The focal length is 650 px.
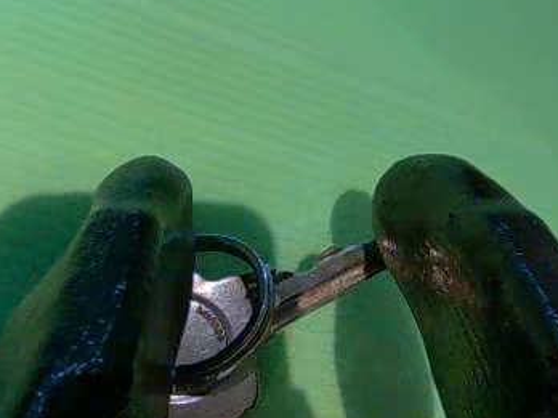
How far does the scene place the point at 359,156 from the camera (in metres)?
0.13

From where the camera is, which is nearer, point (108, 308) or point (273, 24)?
point (108, 308)

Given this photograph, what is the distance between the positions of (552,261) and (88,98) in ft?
0.26

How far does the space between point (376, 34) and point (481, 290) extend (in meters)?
0.09

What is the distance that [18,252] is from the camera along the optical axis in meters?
0.10

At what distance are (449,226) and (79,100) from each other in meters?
0.07

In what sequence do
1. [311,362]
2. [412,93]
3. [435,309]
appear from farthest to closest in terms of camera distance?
[412,93] > [311,362] > [435,309]

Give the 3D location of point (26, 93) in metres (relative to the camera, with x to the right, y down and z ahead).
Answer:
(-0.044, -0.020, 0.109)

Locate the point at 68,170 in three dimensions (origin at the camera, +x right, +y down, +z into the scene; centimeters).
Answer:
(-3.5, -0.7, 10.6)

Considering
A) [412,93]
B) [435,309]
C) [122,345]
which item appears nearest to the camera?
[122,345]

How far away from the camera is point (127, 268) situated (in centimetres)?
7.1

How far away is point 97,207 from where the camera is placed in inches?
3.73

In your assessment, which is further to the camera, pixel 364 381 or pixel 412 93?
pixel 412 93

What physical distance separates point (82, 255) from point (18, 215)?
3.1 cm

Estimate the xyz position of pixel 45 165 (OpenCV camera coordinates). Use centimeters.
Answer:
(-3.9, -0.7, 10.5)

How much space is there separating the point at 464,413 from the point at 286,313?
0.04m

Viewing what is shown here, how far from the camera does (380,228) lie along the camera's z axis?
11.2cm

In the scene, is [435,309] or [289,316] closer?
[435,309]

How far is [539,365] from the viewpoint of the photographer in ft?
0.21

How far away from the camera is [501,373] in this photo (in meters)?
0.07

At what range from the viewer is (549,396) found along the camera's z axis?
0.06 meters

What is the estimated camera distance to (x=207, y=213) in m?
0.11

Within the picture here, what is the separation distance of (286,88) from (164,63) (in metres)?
0.02
